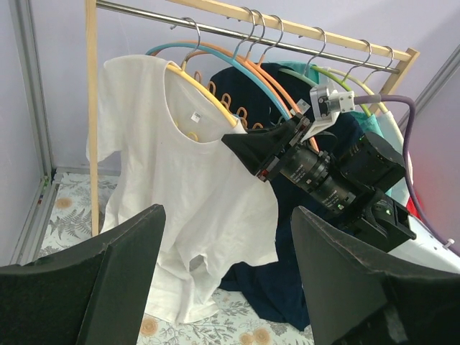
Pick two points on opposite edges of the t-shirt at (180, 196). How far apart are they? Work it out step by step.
Real size ≈ 50.3 cm
Edges: (115, 58), (220, 280)
Size in pixels = √((220 − 115)² + (280 − 58)²) = 246 px
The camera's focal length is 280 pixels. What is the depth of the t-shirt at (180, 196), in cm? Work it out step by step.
Distance from the camera = focal length × real size ÷ size in pixels = 280 × 50.3 ÷ 246 = 57.3 cm
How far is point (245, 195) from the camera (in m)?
0.495
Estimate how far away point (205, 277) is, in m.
0.707
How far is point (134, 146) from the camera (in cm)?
60.0
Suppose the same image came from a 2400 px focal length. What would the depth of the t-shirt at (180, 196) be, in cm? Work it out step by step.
Distance from the camera = focal length × real size ÷ size in pixels = 2400 × 50.3 ÷ 246 = 490.7 cm
